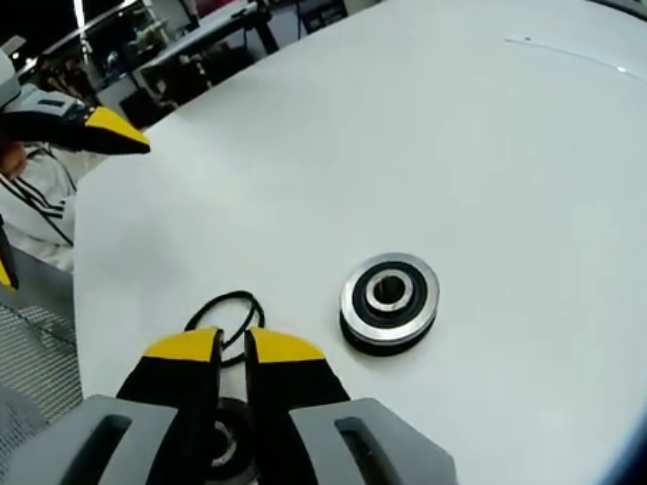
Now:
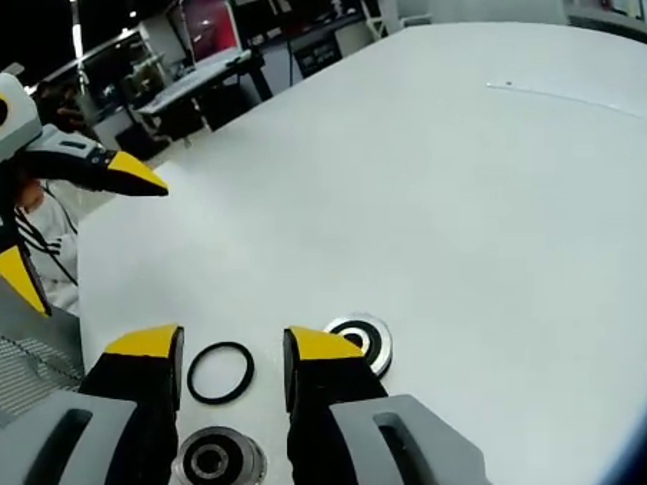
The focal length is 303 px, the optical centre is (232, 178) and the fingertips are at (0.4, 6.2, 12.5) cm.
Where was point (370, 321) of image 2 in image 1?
[413, 263]
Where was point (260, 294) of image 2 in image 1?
[270, 243]
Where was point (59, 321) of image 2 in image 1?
[56, 288]
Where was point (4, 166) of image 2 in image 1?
out of view
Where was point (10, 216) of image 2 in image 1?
out of view
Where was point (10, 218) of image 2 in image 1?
out of view
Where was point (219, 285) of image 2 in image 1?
[223, 237]
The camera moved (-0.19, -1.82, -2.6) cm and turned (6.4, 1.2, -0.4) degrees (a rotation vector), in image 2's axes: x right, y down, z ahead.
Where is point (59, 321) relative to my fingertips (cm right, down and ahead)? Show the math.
Match in image 1: (56, 288)
Lens distortion: too large to triangulate
Estimated depth ≈ 25.1 cm
Right of the camera ≈ -18.0 cm
Down from the camera ≈ 14.8 cm
From the fingertips = (right, down, depth) - fingertips = (-18.0, 14.8, 25.1) - (0.4, 6.2, 12.5) = (-18.4, 8.6, 12.6) cm
Would closing now pinch that exact spot? no
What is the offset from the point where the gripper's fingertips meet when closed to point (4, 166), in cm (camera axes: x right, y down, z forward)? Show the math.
Match in image 1: out of view, so can't triangulate
Estimated depth ≈ 19.5 cm
Right of the camera ≈ -18.5 cm
Down from the camera ≈ -0.9 cm
From the fingertips = (right, down, depth) - fingertips = (-18.5, -0.9, 19.5) - (0.4, 6.2, 12.5) = (-18.9, -7.1, 7.0) cm
Would closing now pinch that exact spot? no
